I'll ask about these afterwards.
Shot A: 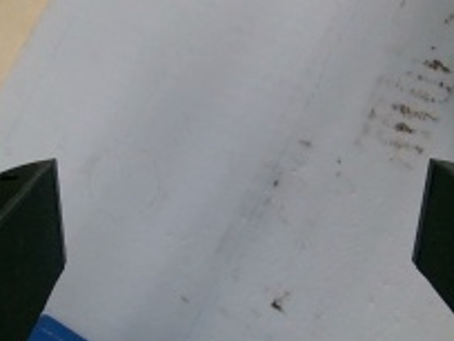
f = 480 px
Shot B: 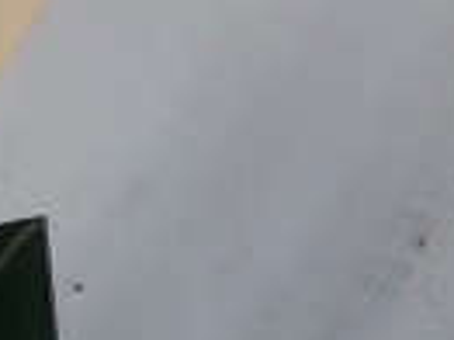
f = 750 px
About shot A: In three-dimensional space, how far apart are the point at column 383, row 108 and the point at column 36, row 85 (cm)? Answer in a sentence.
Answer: Measured in 3D, the distance from the point at column 383, row 108 to the point at column 36, row 85 is 23.9 centimeters.
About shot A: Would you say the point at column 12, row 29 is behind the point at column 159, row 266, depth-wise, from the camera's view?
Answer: Yep
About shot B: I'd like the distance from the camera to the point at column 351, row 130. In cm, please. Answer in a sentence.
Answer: The z-distance from the camera to the point at column 351, row 130 is 32.2 centimeters.
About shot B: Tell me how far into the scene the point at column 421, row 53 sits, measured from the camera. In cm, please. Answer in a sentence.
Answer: Judging by eye, the point at column 421, row 53 is 32.3 centimeters from the camera.
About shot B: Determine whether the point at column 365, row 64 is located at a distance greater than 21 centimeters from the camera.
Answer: Yep
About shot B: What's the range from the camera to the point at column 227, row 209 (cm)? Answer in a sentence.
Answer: Along the camera's viewing axis, the point at column 227, row 209 is 32.6 centimeters out.
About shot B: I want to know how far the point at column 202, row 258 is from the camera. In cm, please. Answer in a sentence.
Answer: The estimated depth of the point at column 202, row 258 from the camera is 32.3 centimeters.
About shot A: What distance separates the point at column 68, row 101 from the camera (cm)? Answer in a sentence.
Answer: Looking through the camera, the point at column 68, row 101 is about 33.6 centimeters away.
